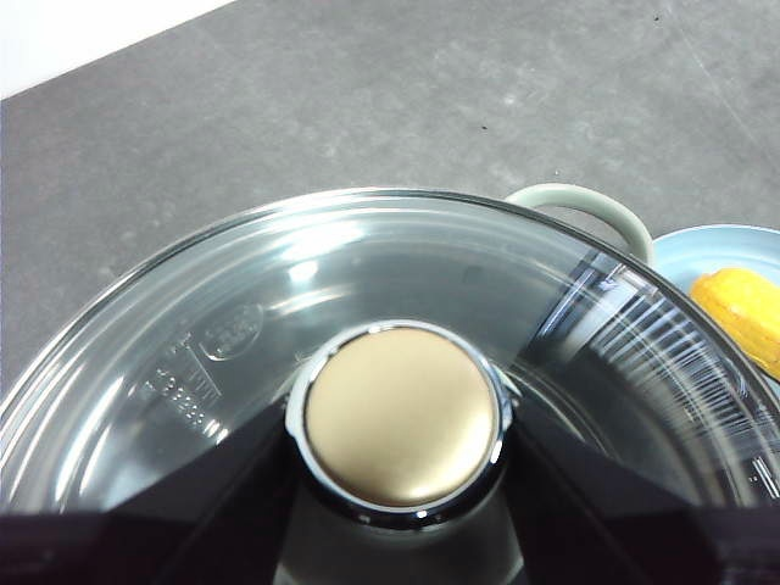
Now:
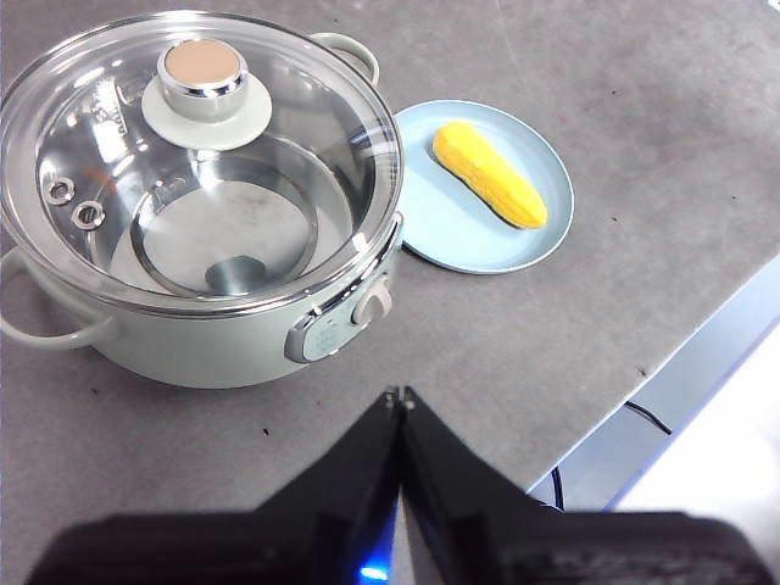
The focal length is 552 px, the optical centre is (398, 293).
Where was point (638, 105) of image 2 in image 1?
out of view
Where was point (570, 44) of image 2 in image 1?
out of view
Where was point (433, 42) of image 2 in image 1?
[627, 133]
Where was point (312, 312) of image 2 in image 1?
out of view
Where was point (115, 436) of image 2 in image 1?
out of view
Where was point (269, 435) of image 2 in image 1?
out of view
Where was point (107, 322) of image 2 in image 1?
out of view
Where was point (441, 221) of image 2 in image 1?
hidden
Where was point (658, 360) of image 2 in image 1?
out of view
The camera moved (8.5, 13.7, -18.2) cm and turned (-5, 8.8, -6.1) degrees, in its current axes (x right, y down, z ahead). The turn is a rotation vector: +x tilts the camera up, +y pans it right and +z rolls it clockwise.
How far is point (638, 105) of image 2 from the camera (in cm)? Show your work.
In image 1: out of view, so can't triangulate
Depth by eye ≈ 63.1 cm
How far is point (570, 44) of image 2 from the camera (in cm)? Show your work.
In image 1: out of view, so can't triangulate
Depth by eye ≈ 66.3 cm
